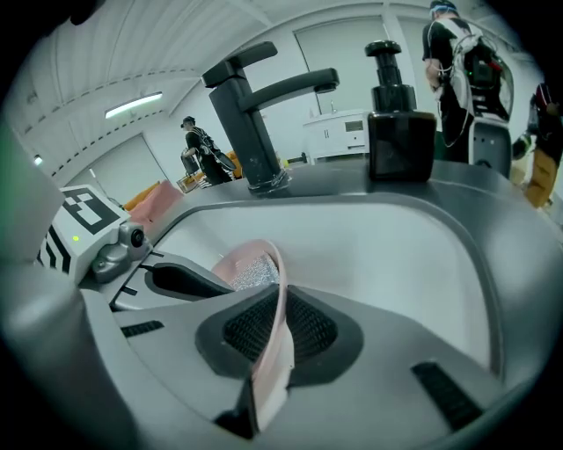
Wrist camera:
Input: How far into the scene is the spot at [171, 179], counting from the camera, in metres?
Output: 3.294
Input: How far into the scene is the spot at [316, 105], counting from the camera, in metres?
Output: 1.866
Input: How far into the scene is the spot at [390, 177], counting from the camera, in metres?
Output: 0.111
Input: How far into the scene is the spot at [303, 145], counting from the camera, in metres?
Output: 2.393
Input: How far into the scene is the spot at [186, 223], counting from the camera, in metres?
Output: 0.271
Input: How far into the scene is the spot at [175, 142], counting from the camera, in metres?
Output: 2.932
